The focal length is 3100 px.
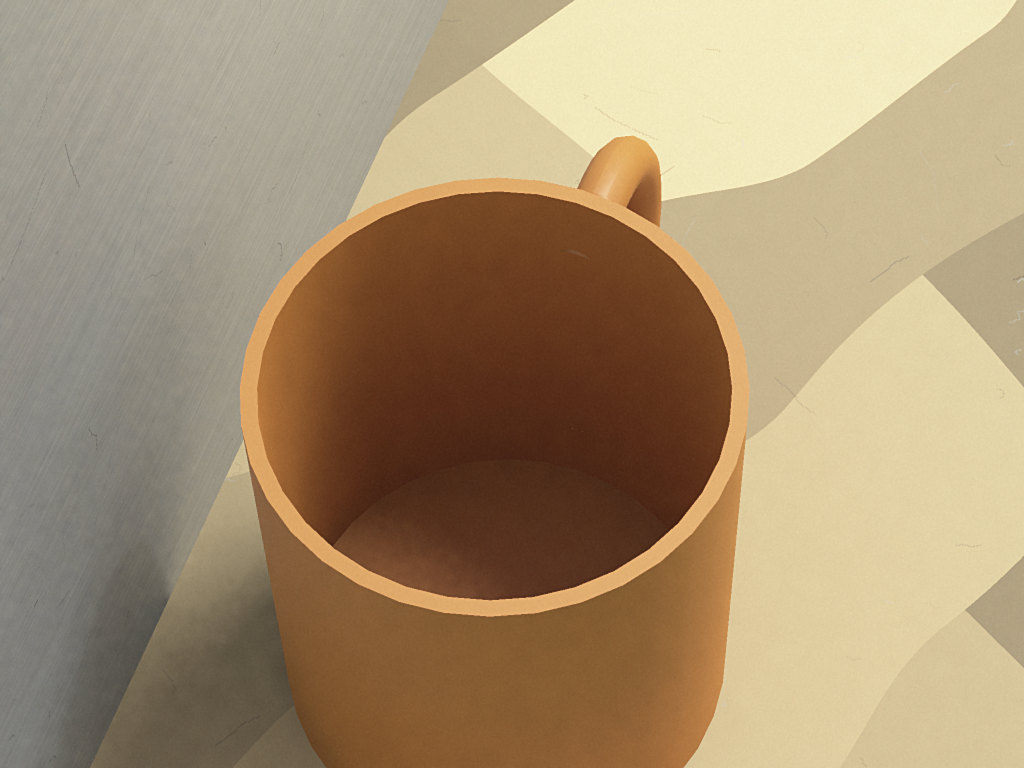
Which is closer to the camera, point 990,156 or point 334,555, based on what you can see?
point 334,555

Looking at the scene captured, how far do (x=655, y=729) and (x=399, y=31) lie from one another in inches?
7.05

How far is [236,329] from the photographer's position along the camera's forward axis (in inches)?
24.49

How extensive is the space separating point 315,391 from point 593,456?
2.95 inches

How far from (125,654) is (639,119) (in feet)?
0.565

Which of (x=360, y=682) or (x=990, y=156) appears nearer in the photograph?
(x=360, y=682)

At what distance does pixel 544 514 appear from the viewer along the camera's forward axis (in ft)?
2.085

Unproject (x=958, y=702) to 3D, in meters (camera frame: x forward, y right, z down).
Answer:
(0.617, 0.089, 0.063)

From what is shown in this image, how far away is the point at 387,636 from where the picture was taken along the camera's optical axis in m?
0.530

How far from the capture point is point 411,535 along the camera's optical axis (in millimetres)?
634

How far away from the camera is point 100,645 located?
596mm

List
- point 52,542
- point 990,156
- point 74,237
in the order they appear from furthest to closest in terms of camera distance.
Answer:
point 990,156 → point 52,542 → point 74,237

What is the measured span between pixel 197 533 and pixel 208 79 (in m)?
0.117

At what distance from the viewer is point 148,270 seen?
55.8cm

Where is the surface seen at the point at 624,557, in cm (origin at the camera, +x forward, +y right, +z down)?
(63.0, 2.3, 3.5)

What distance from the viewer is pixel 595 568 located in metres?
0.629

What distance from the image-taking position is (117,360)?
0.556 metres

